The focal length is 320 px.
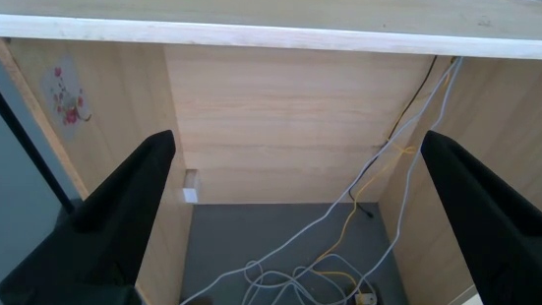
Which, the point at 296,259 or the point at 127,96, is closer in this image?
the point at 127,96

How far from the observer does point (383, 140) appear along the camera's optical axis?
1.07m

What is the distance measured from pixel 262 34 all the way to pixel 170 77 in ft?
2.14

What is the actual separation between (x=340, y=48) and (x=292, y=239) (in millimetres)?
1007

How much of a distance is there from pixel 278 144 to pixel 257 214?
0.34 m

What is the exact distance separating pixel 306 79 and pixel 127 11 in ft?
2.17

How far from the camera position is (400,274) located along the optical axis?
112.6 centimetres

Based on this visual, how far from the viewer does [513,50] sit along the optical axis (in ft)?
0.89

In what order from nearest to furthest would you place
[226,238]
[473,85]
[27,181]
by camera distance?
[473,85] < [226,238] < [27,181]

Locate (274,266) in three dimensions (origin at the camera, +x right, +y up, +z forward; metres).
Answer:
(0.013, -0.399, 1.119)

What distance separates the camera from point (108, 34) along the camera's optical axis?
0.25 meters

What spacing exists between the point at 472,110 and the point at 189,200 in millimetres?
872

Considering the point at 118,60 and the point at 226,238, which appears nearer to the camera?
the point at 118,60

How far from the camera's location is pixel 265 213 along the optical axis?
4.072 ft

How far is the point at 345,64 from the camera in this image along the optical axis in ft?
2.81

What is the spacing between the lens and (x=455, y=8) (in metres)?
0.32

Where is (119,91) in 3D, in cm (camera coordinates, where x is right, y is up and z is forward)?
(-25.1, 9.9, 53.6)

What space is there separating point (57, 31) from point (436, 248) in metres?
1.01

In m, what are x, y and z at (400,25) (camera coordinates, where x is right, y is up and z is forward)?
(0.112, 0.110, 0.276)

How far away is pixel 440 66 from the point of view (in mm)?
846

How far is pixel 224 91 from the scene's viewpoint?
0.89 meters

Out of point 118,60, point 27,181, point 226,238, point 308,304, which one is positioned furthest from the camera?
point 27,181

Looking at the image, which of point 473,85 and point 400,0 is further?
point 473,85
